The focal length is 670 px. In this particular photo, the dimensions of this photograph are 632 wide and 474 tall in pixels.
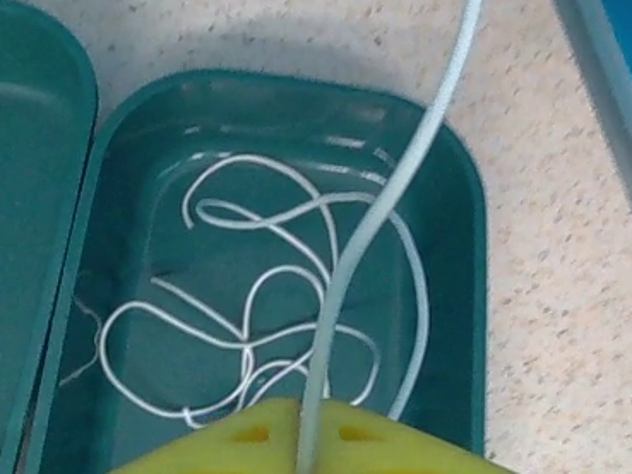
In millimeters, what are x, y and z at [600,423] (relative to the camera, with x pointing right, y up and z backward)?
(138, -90, -335)

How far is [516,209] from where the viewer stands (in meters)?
0.356

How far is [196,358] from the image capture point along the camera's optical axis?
31.1 centimetres

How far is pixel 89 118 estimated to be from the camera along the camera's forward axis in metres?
0.267

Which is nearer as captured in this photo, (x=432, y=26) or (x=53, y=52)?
(x=53, y=52)

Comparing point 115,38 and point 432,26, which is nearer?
point 115,38

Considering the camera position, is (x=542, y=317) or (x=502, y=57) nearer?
(x=542, y=317)

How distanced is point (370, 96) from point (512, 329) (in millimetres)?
141

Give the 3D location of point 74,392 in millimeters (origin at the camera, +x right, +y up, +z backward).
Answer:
(-95, -61, -266)

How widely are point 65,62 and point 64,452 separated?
0.163 metres

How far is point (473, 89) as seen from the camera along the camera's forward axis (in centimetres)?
37.0

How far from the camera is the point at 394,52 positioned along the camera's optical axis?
36.9 cm

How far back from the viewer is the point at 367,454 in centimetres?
7.6

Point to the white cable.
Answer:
(247, 339)

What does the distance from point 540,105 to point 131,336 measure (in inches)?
9.85

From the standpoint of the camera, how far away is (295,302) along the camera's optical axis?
0.323 meters

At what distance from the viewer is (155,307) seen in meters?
0.314

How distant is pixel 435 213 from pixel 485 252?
0.045 metres
